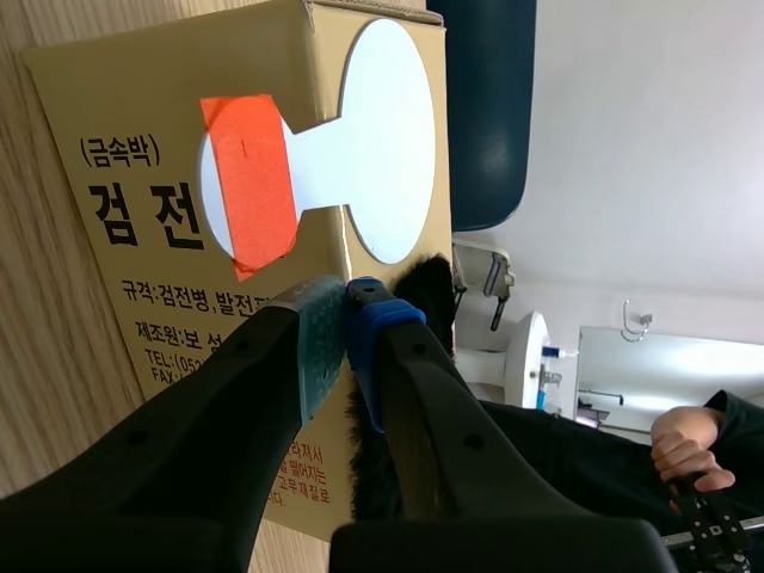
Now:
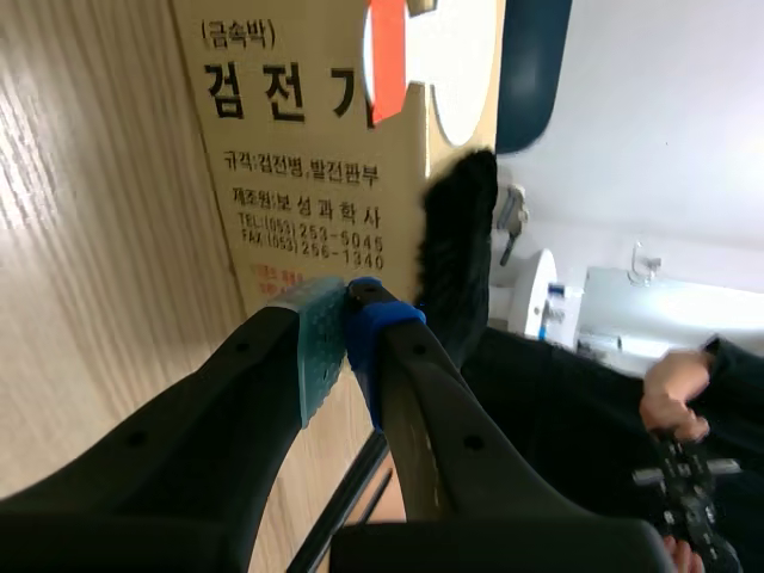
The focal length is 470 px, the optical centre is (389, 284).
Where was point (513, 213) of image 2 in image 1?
[500, 277]
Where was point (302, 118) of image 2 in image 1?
[201, 245]
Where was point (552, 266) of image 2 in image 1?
[543, 328]
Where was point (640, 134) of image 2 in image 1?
[615, 195]
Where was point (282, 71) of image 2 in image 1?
[171, 192]
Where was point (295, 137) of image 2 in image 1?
[195, 267]
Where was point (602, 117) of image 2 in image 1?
[577, 181]
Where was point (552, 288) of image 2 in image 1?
[546, 350]
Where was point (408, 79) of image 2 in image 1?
[300, 209]
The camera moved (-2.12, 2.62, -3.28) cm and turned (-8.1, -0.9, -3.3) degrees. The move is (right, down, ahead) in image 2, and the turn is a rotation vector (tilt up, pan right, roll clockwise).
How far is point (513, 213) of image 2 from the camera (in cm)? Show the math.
Same point in image 1: (500, 277)
Lens distortion: small
Without the rotation = (500, 277) rotated by (8.1, 0.9, 3.3) degrees = (511, 217)
Parallax in y = 217 − 213 = 4 px, too small to triangulate
Estimated depth ≈ 211.3 cm
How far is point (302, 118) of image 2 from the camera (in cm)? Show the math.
Same point in image 1: (201, 245)
Lens distortion: small
Without the rotation = (201, 245) rotated by (8.1, 0.9, 3.3) degrees = (210, 166)
Parallax in x = 210 − 302 = -92 px
Pixels from centre = 210 − 389 = -179 px
Depth = (focal length × move right − pixels from centre × move ahead) ÷ parallax = (470 × (-2.12) − (-179) × (-3.28)) ÷ (-92) = (-996.4 − 587.12) ÷ (-92) = -1583.52 ÷ (-92) = 17.2 cm
